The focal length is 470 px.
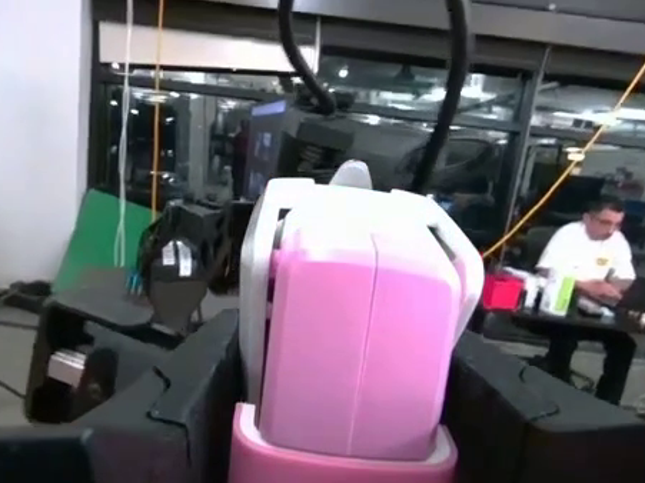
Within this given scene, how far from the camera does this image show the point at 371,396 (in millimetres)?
72

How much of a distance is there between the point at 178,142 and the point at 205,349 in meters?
4.07

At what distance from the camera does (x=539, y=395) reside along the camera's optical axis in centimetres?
6.7

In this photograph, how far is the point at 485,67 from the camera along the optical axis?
3757 millimetres

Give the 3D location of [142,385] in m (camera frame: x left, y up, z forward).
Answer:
(0.027, -0.022, 0.067)

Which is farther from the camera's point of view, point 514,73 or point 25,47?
point 514,73

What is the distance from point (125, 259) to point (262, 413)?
3.77 metres

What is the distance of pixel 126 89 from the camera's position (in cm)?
374.3

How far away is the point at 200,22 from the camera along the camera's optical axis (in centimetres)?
376.3

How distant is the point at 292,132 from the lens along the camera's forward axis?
220 millimetres

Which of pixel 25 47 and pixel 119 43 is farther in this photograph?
pixel 119 43

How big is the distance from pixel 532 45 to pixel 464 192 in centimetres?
125.2

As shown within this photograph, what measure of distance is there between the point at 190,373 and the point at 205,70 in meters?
4.18

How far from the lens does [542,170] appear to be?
12.908ft

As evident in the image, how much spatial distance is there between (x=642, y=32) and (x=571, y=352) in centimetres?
247.6

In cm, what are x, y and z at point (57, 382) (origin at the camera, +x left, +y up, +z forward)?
(9.7, -5.2, 16.1)

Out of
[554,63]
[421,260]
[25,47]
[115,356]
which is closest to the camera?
[421,260]

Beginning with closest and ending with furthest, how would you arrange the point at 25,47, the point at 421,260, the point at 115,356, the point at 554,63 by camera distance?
the point at 421,260 → the point at 115,356 → the point at 25,47 → the point at 554,63

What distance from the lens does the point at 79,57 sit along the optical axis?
333.2 centimetres

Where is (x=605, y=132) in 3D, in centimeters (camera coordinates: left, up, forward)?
(-221.7, 85.9, 380.0)

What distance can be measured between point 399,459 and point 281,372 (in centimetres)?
2.3

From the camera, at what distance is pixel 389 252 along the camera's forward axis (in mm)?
72

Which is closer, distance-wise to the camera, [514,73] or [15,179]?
[15,179]
